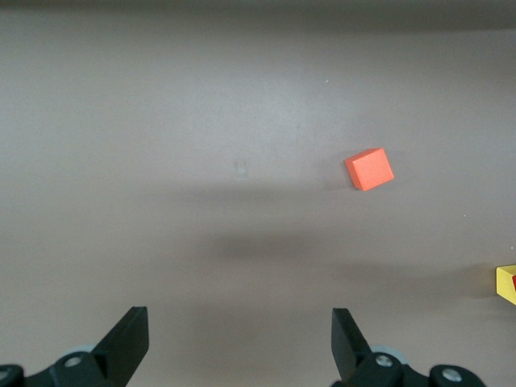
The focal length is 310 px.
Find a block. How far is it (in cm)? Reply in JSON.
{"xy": [368, 167], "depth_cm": 45.8}
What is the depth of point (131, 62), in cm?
48.5
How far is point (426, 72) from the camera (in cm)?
48.3
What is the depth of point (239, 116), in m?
0.496
